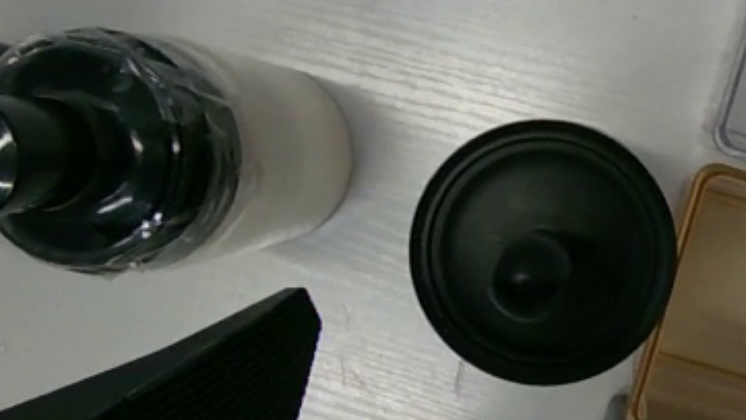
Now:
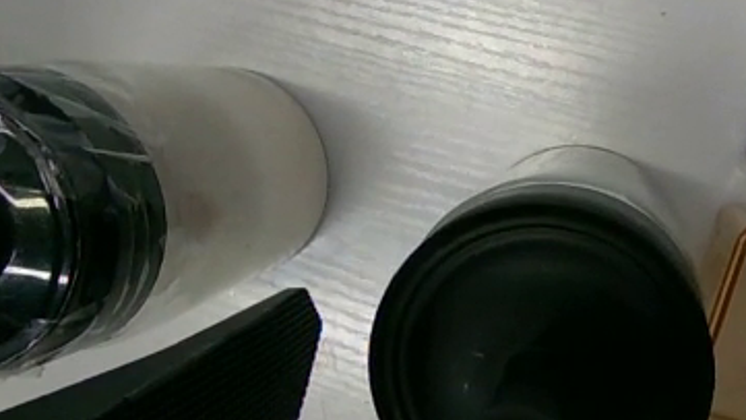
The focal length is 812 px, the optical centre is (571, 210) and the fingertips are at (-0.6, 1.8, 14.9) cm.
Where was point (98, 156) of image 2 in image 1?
[198, 95]
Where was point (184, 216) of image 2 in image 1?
[253, 157]
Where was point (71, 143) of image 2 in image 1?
[180, 84]
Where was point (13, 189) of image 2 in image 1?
[137, 116]
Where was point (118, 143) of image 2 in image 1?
[211, 90]
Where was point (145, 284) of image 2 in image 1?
[224, 207]
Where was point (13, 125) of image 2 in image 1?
[139, 67]
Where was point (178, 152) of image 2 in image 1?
[244, 109]
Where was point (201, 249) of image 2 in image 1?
[256, 199]
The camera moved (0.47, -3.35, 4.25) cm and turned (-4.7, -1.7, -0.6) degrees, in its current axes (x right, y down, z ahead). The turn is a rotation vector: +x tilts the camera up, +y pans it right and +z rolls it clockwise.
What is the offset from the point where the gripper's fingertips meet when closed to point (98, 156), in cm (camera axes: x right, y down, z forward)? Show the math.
In image 1: (198, 95)
Lens distortion: small
Corrected for the turn = (198, 95) rotated by (4.7, 1.7, 0.6) degrees = (223, 24)
Disparity in y = 24 - 156 = -132 px
Pixels from centre = 24 - 210 = -186 px
Depth = (focal length * move down - pixels from centre * move ahead) / disparity = (812 * (-3.35) - (-186) * 4.25) / (-132) = (-2720.2 - (-790.5)) / (-132) = -1929.7 / (-132) = 14.6 cm
Right of the camera = (x - centre x) * depth / focal length = (98 - 571) * 14.6 / 812 = -8.5 cm
Down from the camera = (y - centre y) * depth / focal length = (156 - 210) * 14.6 / 812 = -1.0 cm
From the fingertips = (right, down, depth) - fingertips = (-8.5, -1.0, 14.6) - (-0.6, 1.8, 14.9) = (-7.9, -2.8, -0.3) cm
Would closing now pinch that exact spot? no
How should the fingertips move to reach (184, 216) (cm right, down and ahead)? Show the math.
In image 1: (253, 157)
Lens distortion: small
Corrected for the turn = (253, 157) rotated by (4.7, 1.7, 0.6) degrees = (279, 87)
Disparity in y = 87 - 216 = -129 px
Pixels from centre = 87 - 210 = -123 px
Depth = (focal length * move down - pixels from centre * move ahead) / disparity = (812 * (-3.35) - (-123) * 4.25) / (-129) = (-2720.2 - (-522.75)) / (-129) = -2197.45 / (-129) = 17.0 cm
Right of the camera = (x - centre x) * depth / focal length = (184 - 571) * 17.0 / 812 = -8.1 cm
Down from the camera = (y - centre y) * depth / focal length = (216 - 210) * 17.0 / 812 = 0.1 cm
From the fingertips = (right, down, depth) - fingertips = (-8.1, 0.1, 17.0) - (-0.6, 1.8, 14.9) = (-7.5, -1.7, 2.1) cm
Would closing now pinch that exact spot? no
